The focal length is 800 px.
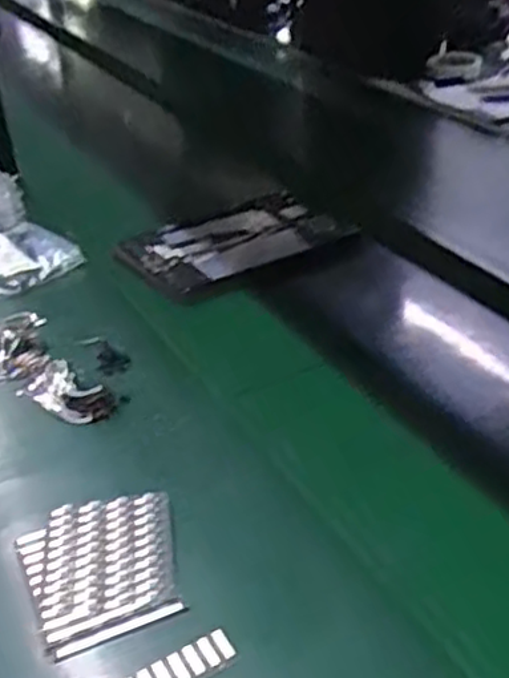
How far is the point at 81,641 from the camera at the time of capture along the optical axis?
18.91 inches

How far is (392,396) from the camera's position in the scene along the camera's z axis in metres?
0.851

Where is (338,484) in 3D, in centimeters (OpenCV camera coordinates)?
(6.1, 10.6, 57.7)

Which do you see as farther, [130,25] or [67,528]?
[130,25]

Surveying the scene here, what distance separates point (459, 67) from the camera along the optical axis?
147.2 centimetres

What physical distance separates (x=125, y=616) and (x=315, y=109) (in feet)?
4.033

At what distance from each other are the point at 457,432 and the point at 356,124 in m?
0.924

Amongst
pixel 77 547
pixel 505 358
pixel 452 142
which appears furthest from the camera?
pixel 452 142

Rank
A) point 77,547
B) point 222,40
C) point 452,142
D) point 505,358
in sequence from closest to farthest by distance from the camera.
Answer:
point 77,547
point 505,358
point 452,142
point 222,40

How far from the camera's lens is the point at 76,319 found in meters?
0.807

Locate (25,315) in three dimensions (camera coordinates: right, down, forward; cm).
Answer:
(-23.2, -2.2, 81.7)

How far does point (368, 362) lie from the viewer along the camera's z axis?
2.725 ft

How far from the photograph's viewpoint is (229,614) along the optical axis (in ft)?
1.598

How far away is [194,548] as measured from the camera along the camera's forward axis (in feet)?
1.764

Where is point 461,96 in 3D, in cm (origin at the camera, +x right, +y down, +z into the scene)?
(34.2, -39.6, 137.9)

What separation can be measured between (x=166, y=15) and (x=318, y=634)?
73.62 inches

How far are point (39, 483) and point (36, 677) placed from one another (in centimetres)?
17.4

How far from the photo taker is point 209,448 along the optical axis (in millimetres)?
622

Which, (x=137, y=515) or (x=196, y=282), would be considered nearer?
(x=137, y=515)

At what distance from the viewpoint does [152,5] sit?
81.69 inches

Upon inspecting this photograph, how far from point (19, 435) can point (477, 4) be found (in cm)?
143.4

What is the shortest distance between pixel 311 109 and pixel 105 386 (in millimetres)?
999

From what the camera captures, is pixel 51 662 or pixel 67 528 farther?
pixel 67 528
